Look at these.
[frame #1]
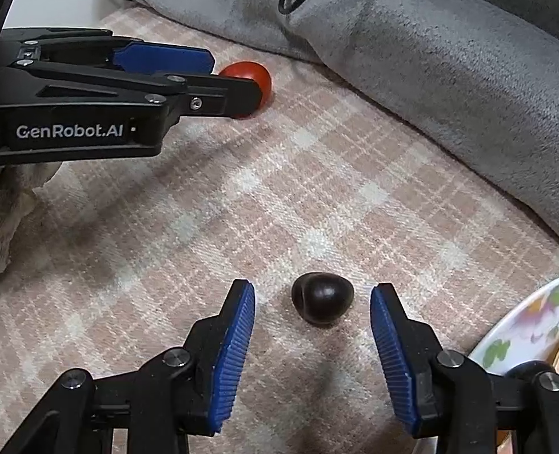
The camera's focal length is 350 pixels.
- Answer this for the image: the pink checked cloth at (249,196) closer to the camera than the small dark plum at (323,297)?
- No.
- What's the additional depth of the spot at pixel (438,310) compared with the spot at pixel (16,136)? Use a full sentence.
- Relative to the camera, the spot at pixel (438,310) is deeper than the spot at pixel (16,136) by 62 mm.
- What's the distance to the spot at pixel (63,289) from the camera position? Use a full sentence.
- Measured from the camera, the spot at pixel (63,289) is 161 mm away.
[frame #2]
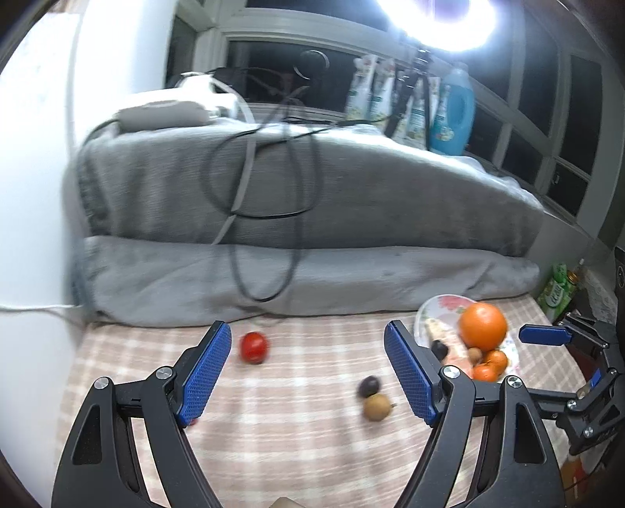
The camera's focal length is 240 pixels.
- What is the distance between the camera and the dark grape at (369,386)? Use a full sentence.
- The depth of the dark grape at (369,386) is 208 mm.
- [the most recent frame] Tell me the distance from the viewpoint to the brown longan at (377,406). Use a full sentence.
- The z-distance from the camera to the brown longan at (377,406) is 186 mm.
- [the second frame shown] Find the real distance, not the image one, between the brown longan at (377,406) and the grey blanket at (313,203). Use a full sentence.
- The actual distance between the brown longan at (377,406) and the grey blanket at (313,203) is close to 222 mm.
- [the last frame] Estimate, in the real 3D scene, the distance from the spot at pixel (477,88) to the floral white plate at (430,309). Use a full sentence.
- The distance separating the spot at pixel (477,88) and the floral white plate at (430,309) is roughly 1309 mm.
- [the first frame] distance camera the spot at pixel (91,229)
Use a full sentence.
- The spot at pixel (91,229) sits 176 mm from the camera.
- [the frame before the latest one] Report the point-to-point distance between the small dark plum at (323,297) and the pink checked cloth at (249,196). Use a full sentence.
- The Euclidean distance from the small dark plum at (323,297) to the pink checked cloth at (249,196) measures 68 mm.
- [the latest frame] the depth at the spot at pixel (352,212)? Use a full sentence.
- The range from the camera to the spot at pixel (352,212) is 280 mm.
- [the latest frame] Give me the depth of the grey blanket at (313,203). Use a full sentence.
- The grey blanket at (313,203) has a depth from the camera of 265 mm.
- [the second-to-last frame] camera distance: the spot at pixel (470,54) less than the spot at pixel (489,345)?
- No.
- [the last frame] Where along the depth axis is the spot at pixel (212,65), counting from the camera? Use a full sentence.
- The range from the camera to the spot at pixel (212,65) is 637 mm.
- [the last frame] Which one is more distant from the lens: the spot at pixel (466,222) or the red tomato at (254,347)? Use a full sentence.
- Of the spot at pixel (466,222) and the red tomato at (254,347), the camera is farther from the spot at pixel (466,222).
